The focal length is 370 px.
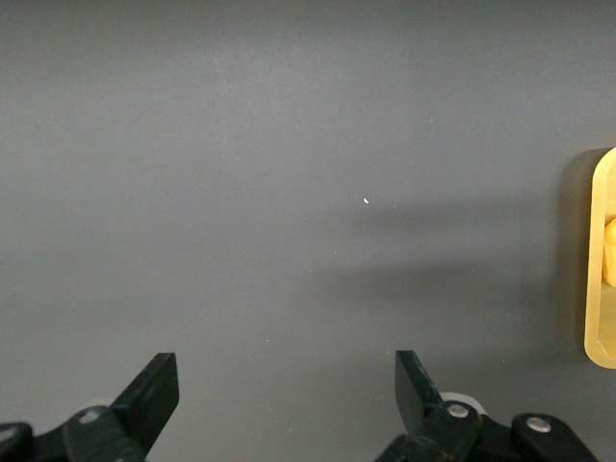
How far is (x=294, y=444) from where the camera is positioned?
0.54 meters

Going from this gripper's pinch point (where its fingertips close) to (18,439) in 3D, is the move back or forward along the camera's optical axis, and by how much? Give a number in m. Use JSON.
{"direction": "back", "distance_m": 0.069}

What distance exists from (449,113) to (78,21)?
0.43 m

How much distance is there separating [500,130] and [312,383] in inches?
15.46

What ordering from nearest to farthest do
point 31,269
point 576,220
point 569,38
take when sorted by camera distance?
1. point 569,38
2. point 576,220
3. point 31,269

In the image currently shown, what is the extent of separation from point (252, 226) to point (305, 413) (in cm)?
27.5

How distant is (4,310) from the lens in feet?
1.70

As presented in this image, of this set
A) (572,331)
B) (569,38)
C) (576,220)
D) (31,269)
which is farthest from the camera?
(31,269)

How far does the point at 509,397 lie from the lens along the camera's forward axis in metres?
0.49

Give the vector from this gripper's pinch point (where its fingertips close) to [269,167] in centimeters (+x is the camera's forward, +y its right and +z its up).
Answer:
(27.5, -3.8, 14.1)

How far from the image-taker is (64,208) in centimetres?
47.3

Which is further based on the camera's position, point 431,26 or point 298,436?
point 298,436

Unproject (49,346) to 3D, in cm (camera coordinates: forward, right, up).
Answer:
(52.8, -37.4, -16.0)

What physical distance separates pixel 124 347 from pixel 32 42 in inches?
15.53

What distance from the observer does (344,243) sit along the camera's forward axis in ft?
1.50

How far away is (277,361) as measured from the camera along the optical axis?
504 millimetres

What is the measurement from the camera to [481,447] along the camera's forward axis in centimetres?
9.8

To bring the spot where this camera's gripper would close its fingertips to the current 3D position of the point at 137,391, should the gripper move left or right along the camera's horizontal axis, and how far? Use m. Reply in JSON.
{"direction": "left", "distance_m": 0.046}

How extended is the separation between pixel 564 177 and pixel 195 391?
1.785ft

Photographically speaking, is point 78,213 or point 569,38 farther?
point 78,213

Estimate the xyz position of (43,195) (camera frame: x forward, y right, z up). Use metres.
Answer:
(0.471, -0.341, 0.050)

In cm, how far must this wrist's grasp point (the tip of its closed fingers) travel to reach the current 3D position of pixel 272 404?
40.1

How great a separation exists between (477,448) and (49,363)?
24.50 inches

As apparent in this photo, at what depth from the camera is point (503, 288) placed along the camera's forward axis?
1.488ft

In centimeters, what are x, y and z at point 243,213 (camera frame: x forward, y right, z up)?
(45.6, -8.2, 2.7)

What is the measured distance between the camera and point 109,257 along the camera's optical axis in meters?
0.49

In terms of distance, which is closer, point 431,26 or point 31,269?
point 431,26
